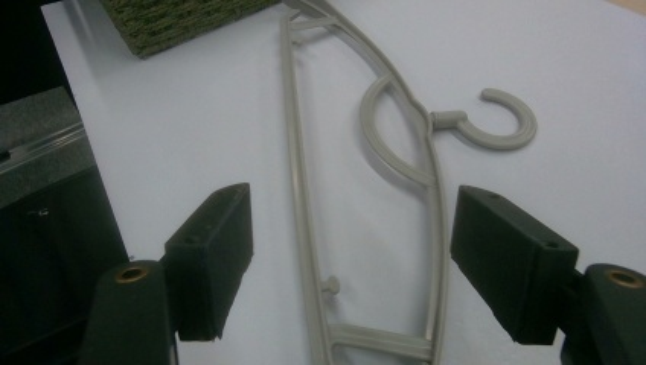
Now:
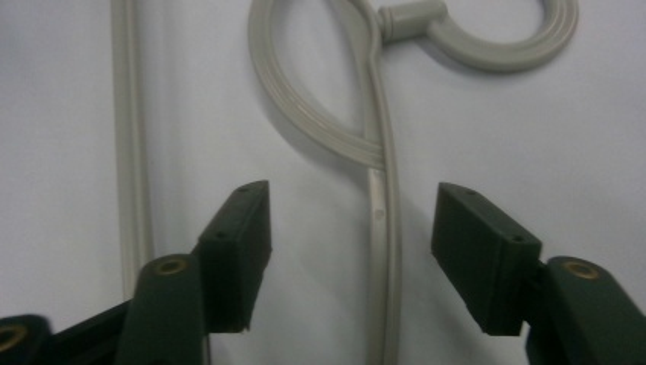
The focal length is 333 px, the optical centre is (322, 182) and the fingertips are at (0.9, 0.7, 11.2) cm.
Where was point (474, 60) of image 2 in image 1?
[483, 142]
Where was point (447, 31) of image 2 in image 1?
[467, 126]
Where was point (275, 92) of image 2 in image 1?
[373, 141]
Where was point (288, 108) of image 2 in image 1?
[381, 151]
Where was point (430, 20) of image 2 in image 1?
[458, 120]
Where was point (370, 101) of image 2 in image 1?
[428, 156]
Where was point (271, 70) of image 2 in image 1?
[372, 131]
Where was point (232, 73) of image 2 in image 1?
[345, 136]
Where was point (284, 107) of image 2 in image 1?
[379, 149]
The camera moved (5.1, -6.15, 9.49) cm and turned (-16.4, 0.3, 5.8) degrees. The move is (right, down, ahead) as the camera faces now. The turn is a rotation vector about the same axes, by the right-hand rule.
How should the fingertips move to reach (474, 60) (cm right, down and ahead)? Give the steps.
Same point in image 1: (483, 142)
Lens distortion: small
With the camera's turn undone = (483, 142) rotated by (16.4, -0.3, -5.8) degrees = (485, 21)
Shift in y = 21 - 60 = -39 px
Pixels from centre = 21 - 182 = -161 px
Depth = (focal length * move down - pixels from centre * move ahead) / shift = (333 * (-6.15) - (-161) * 9.49) / (-39) = (-2047.95 - (-1527.89)) / (-39) = -520.06 / (-39) = 13.3 cm
Right of the camera = (x - centre x) * depth / focal length = (474 - 322) * 13.3 / 333 = 6.1 cm
Down from the camera = (y - centre y) * depth / focal length = (60 - 182) * 13.3 / 333 = -4.9 cm
From the fingertips = (right, down, depth) - fingertips = (6.1, -4.9, 13.3) - (0.9, 0.7, 11.2) = (5.2, -5.6, 2.1) cm
Between the fingers? no
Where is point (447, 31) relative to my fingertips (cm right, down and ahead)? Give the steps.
Same point in image 1: (467, 126)
Lens distortion: small
With the camera's turn undone = (467, 126) rotated by (16.4, -0.3, -5.8) degrees = (468, 4)
Shift in y = 4 - 31 = -27 px
Pixels from centre = 4 - 182 = -178 px
Depth = (focal length * move down - pixels from centre * move ahead) / shift = (333 * (-6.15) - (-178) * 9.49) / (-27) = (-2047.95 - (-1689.22)) / (-27) = -358.73 / (-27) = 13.3 cm
Right of the camera = (x - centre x) * depth / focal length = (447 - 322) * 13.3 / 333 = 5.0 cm
Down from the camera = (y - centre y) * depth / focal length = (31 - 182) * 13.3 / 333 = -6.0 cm
From the fingertips = (right, down, depth) - fingertips = (5.0, -6.0, 13.3) - (0.9, 0.7, 11.2) = (4.1, -6.7, 2.1) cm
Between the fingers? no
